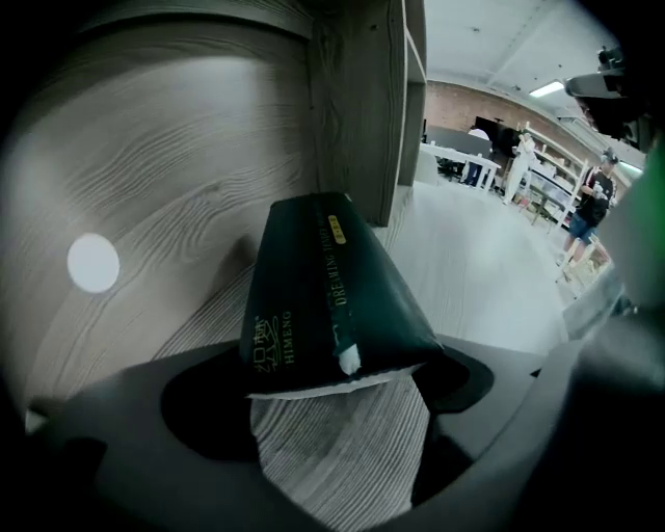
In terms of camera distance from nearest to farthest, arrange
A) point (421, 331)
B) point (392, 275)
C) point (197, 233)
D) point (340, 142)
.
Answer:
point (421, 331) → point (392, 275) → point (197, 233) → point (340, 142)

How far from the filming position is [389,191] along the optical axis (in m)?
0.198

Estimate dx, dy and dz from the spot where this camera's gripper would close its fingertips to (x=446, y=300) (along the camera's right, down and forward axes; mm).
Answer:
(115, -12, 40)

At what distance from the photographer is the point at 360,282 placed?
10.4 centimetres

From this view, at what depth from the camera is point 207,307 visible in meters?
0.145

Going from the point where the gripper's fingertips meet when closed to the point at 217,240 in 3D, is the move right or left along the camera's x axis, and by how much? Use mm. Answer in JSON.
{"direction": "left", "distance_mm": 140}

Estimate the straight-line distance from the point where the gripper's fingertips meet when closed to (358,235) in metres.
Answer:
0.080

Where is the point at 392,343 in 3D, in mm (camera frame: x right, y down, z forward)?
(32, 45, 79)

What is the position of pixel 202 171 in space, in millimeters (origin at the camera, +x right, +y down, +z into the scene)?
(-126, -87, 110)

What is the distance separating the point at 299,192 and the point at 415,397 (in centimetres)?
28.1

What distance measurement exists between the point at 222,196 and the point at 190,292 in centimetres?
11.4

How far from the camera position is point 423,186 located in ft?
1.289

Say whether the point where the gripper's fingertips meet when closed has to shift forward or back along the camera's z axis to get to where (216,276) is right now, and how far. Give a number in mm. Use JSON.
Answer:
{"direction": "forward", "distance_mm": 55}

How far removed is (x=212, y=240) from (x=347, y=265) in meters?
0.151

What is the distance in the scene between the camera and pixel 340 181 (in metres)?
0.227

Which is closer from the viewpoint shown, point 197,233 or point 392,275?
point 392,275

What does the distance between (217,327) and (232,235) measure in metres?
0.105

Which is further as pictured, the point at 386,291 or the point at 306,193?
the point at 306,193

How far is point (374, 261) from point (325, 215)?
0.214 feet

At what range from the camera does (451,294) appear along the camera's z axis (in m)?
0.154

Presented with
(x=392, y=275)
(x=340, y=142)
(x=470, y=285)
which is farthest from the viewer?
(x=340, y=142)

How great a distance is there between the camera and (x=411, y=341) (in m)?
0.079

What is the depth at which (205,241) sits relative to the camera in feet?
0.460

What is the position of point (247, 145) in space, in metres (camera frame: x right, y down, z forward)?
(-0.095, -0.129, 0.135)

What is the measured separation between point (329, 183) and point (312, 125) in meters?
0.095

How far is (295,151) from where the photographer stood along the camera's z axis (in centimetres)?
18.9

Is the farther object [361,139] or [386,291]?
[361,139]
